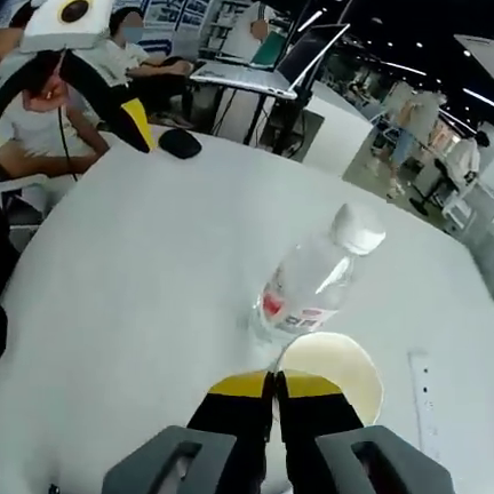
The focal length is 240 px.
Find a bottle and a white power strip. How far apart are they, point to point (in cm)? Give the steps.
Bottle: pixel (309, 286), depth ≈ 16.8 cm
White power strip: pixel (421, 361), depth ≈ 32.1 cm
Gap in the image plane ≈ 26.8 cm
Depth gap = 32.1 − 16.8 = 15.3 cm
Straight-line distance = √(gap in the image plane² + depth gap²) = √(26.8² + 15.3²) = 30.9 cm
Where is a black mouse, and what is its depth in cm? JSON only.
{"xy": [178, 143], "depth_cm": 41.2}
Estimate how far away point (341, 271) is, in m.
0.160
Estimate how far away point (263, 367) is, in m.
0.242
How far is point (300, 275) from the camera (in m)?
0.171
